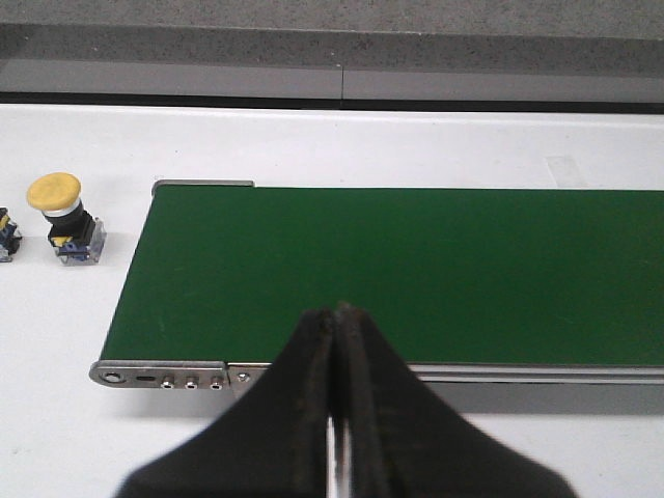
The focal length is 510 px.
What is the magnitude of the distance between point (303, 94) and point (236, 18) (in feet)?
0.349

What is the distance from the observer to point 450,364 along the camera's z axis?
1.003ft

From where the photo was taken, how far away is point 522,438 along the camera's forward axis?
1.132ft

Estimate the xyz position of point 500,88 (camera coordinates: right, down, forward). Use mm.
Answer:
(186, -153, 570)

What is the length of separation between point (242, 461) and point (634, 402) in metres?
0.388

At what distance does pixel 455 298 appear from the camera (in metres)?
0.336

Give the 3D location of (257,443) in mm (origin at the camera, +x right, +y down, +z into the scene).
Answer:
(-10, 28, 65)

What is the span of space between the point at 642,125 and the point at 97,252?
58.4cm

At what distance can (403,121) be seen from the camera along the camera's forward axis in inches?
22.59

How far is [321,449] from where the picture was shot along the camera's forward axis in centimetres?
6.7

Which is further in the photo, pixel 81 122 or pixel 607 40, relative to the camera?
pixel 81 122

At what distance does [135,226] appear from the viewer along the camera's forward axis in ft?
1.519

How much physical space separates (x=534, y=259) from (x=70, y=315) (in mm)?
353

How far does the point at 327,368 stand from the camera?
3.47 inches

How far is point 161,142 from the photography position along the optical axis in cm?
53.9

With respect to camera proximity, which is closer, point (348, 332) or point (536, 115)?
point (348, 332)

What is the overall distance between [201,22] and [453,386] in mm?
413

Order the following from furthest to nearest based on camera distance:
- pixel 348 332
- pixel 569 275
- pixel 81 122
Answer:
pixel 81 122 > pixel 569 275 > pixel 348 332

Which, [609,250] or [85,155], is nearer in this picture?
[609,250]

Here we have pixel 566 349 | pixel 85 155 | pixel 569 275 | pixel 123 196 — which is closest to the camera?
pixel 566 349

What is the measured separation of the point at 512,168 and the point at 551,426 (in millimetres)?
265

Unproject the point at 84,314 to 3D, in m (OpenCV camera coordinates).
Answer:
(-0.195, 0.070, 0.402)

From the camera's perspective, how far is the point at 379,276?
1.140ft
